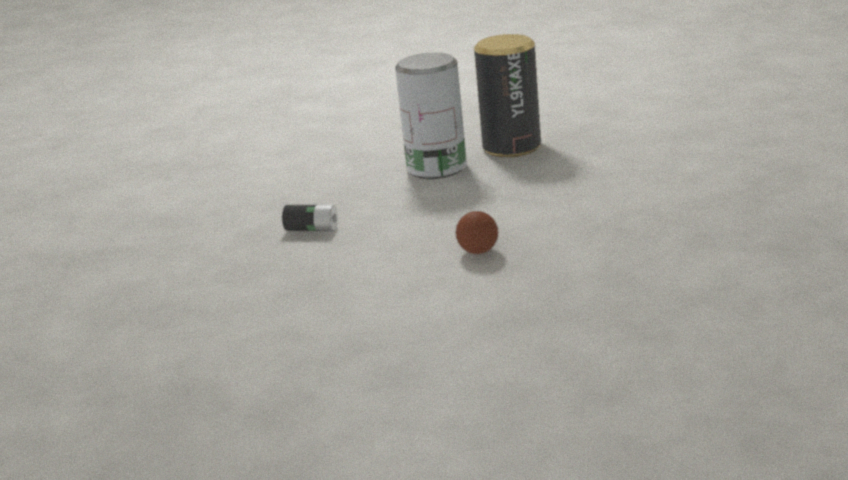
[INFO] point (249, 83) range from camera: 1.69 m
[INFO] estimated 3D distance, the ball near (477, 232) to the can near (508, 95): 0.25 m
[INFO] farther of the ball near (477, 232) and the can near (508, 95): The can
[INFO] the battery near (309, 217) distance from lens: 1.20 m
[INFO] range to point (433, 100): 1.26 m
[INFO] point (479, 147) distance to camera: 1.38 m
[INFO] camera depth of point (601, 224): 1.16 m
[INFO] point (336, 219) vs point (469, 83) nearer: Point (336, 219)
